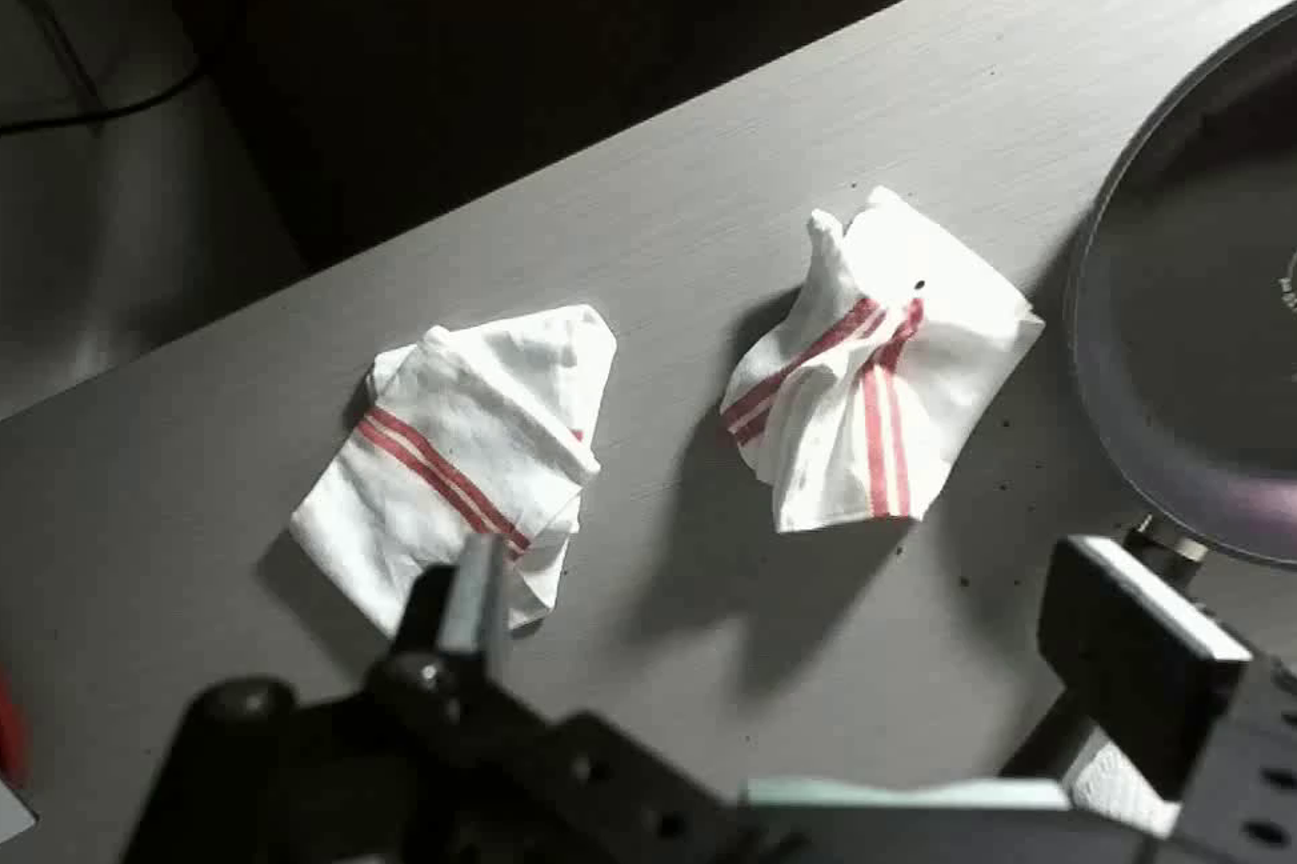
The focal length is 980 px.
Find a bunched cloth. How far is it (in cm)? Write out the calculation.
Location: (873, 386)
Opposite edges: (773, 515), (950, 233)
Span in pixels = √((950 - 773)² + (515 - 233)²) = 333 px
Real span ≈ 19.2 cm
Depth = focal length × real span / span in pixels = 980 × 19.2 / 333 = 56.5 cm
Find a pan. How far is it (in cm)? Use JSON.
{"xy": [1249, 311], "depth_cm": 55.1}
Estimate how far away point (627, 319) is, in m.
0.611
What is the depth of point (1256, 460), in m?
0.575
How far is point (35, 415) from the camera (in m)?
0.710
